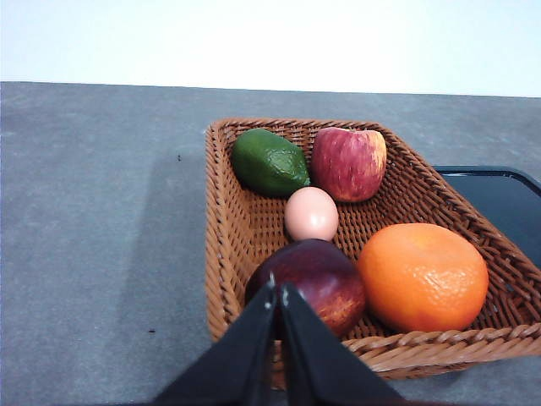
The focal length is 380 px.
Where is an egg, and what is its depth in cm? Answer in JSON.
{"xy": [310, 216], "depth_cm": 29.1}
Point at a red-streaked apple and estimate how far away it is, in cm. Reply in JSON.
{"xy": [348, 158], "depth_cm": 33.6}
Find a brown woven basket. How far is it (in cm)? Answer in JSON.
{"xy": [382, 350], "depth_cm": 17.4}
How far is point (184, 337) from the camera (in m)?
0.246
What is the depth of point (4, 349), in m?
0.227
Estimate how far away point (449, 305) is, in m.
0.208
